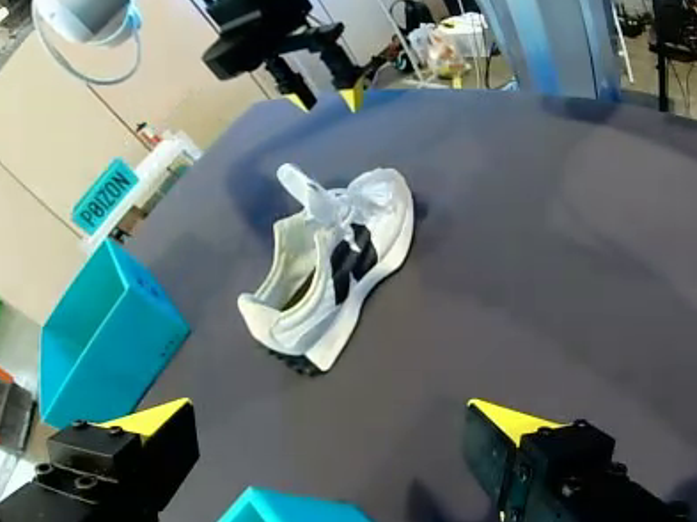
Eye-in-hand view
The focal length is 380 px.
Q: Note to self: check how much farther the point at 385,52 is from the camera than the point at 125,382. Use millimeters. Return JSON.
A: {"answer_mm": 2215}
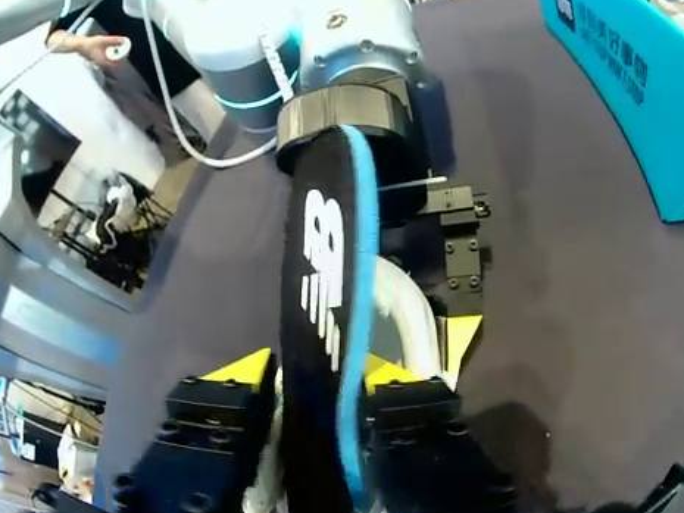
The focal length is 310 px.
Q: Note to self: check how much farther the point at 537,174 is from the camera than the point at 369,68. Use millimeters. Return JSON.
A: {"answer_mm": 47}
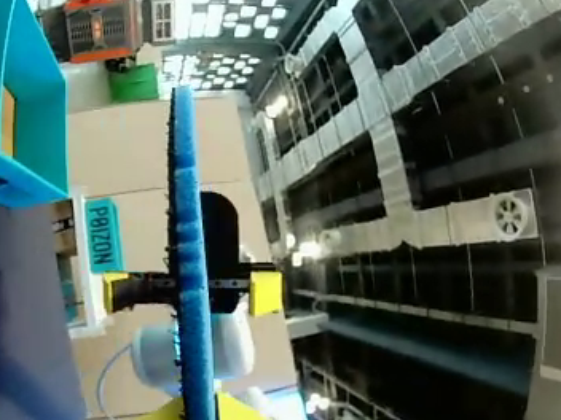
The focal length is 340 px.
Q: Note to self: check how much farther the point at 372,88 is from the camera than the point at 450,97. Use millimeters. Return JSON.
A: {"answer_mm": 1103}
